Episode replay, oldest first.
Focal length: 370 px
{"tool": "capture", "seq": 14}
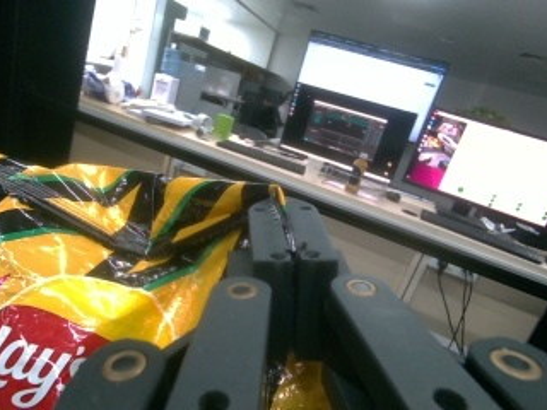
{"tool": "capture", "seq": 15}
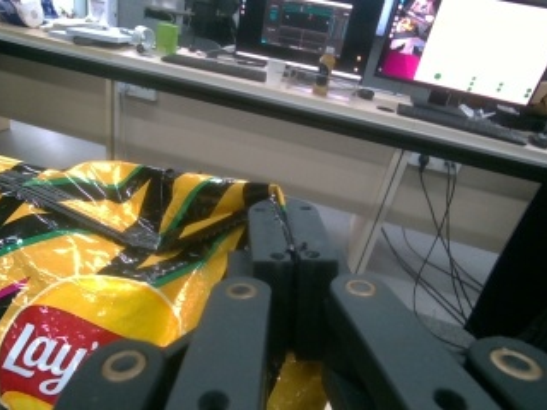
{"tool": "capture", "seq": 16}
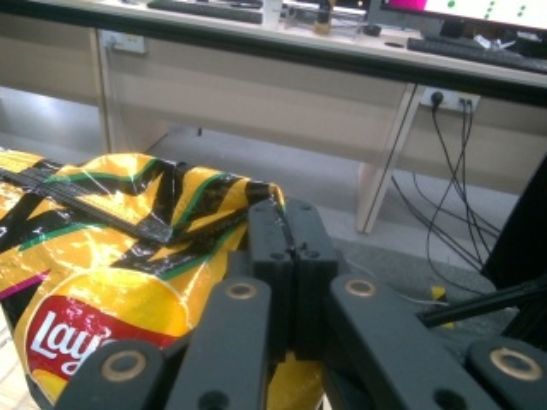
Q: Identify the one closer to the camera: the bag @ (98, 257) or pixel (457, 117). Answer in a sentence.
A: Measured from the camera, the closer of the bag @ (98, 257) and pixel (457, 117) is the bag @ (98, 257).
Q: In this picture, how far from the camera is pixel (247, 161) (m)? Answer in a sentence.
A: Pixel (247, 161) has a depth from the camera of 2.00 m.
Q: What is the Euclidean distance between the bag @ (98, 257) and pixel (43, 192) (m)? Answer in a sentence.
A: Pixel (43, 192) lies at a distance from the bag @ (98, 257) of about 0.05 m.
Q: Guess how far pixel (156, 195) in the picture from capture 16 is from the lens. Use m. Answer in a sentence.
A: The camera is separated from pixel (156, 195) in the picture from capture 16 by 0.16 m.
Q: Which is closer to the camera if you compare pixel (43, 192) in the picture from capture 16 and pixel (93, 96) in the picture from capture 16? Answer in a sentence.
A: Of pixel (43, 192) in the picture from capture 16 and pixel (93, 96) in the picture from capture 16, the camera is closer to pixel (43, 192) in the picture from capture 16.
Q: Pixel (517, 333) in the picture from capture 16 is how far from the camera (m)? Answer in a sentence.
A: Judging by eye, pixel (517, 333) in the picture from capture 16 is 1.15 m from the camera.
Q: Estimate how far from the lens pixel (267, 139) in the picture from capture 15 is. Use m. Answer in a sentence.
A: The camera sees pixel (267, 139) in the picture from capture 15 at a depth of 1.47 m.
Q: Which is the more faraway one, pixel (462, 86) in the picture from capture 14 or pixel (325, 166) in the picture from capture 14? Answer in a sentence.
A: Checking pixel (462, 86) in the picture from capture 14 against pixel (325, 166) in the picture from capture 14, the farther from the camera turns out to be pixel (462, 86) in the picture from capture 14.
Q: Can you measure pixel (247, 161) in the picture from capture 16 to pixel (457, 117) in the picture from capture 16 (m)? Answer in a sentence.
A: As the crow flies, pixel (247, 161) in the picture from capture 16 to pixel (457, 117) in the picture from capture 16 is 1.05 m.
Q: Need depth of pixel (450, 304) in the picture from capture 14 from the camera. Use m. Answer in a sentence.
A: The image puts pixel (450, 304) in the picture from capture 14 at a depth of 1.48 m.
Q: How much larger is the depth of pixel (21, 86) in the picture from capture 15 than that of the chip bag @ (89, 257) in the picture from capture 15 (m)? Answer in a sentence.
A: Relative to the camera, pixel (21, 86) in the picture from capture 15 is deeper than the chip bag @ (89, 257) in the picture from capture 15 by 1.41 m.
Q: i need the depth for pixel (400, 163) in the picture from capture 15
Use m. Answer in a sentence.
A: The depth of pixel (400, 163) in the picture from capture 15 is 1.40 m.
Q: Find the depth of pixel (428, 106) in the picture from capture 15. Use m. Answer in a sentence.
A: From where the picture was taken, pixel (428, 106) in the picture from capture 15 is about 1.56 m away.
